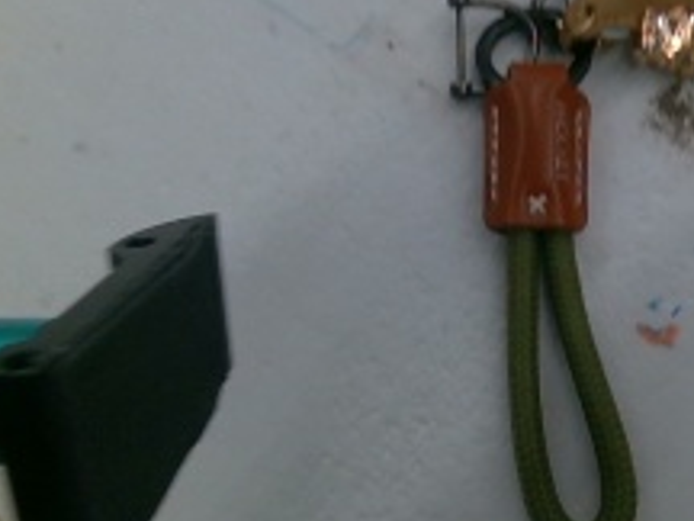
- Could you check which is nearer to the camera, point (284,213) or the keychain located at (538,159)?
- the keychain located at (538,159)
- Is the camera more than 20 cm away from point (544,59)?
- no
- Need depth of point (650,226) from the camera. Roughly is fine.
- 15 cm
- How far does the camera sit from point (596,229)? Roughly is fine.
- 15 cm
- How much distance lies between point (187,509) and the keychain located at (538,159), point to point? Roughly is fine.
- 11 cm
